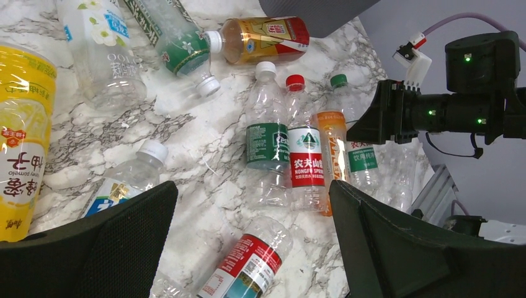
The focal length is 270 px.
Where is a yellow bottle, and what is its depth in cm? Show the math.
Pixel: (28, 71)
Edges: (28, 49), (28, 230)
Span in the image = 230 - 49 = 181 px
Physical span: about 16.0 cm
Depth = focal length * physical span / span in the image = 270 * 16.0 / 181 = 23.9 cm
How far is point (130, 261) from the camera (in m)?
0.10
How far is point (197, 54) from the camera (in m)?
0.34
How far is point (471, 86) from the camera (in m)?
0.33
